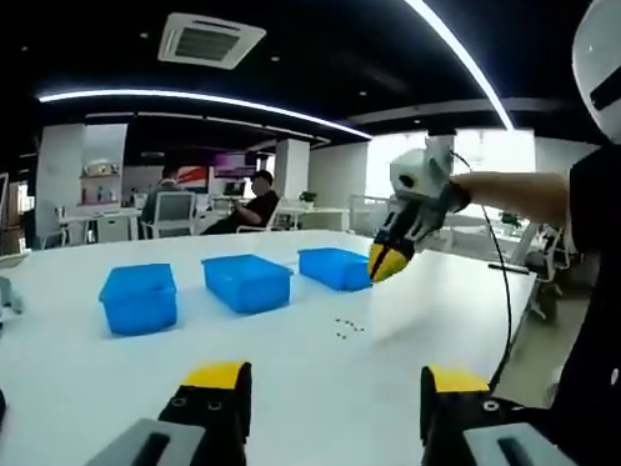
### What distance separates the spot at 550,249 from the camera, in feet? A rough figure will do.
5 feet.

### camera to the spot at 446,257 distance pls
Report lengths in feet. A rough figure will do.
3 feet.

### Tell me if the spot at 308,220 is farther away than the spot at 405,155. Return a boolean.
True

